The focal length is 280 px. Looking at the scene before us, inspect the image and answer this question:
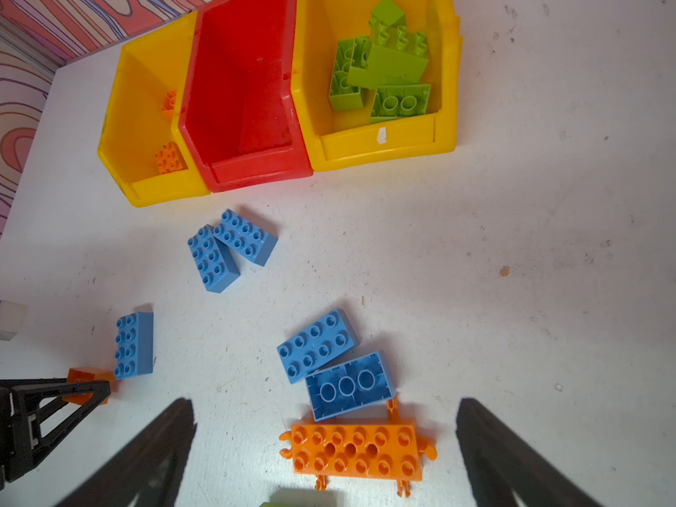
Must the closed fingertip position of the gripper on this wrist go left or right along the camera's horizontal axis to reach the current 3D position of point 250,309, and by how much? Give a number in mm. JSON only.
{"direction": "left", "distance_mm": 86}

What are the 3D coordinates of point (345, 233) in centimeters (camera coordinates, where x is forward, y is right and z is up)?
(27.3, 0.7, 1.8)

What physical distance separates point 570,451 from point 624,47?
0.288 meters

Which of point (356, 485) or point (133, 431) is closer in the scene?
point (356, 485)

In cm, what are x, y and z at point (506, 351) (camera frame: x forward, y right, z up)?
(21.1, 12.2, -6.6)

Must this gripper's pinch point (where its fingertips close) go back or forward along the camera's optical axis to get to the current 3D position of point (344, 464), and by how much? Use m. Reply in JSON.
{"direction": "forward", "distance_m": 0.109}

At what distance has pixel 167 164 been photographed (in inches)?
13.58

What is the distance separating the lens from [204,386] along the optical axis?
0.279 m

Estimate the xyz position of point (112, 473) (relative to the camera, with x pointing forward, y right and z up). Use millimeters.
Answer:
(61, -50, -46)

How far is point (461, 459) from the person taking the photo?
20.4 cm

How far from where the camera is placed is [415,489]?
20.7cm

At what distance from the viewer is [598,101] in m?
0.234

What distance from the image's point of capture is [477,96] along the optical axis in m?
0.266

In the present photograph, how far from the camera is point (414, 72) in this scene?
24.8 cm

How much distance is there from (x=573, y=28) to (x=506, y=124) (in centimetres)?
9.7

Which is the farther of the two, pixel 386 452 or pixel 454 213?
pixel 454 213

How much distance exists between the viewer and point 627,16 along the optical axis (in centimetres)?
24.3

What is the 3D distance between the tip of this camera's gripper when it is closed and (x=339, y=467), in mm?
147

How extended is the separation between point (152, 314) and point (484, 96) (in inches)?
15.98

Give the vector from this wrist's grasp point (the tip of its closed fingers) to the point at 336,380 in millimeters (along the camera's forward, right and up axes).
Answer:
(135, 2, -45)

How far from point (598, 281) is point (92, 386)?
1.502ft

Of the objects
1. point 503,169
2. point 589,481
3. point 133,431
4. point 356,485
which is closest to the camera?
point 589,481

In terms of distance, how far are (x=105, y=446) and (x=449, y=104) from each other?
1.500 ft

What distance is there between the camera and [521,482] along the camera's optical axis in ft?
0.228

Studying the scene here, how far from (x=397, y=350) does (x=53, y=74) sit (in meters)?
0.859

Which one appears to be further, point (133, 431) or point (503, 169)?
point (133, 431)

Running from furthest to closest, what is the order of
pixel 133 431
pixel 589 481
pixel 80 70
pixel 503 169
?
pixel 80 70 > pixel 133 431 > pixel 503 169 > pixel 589 481
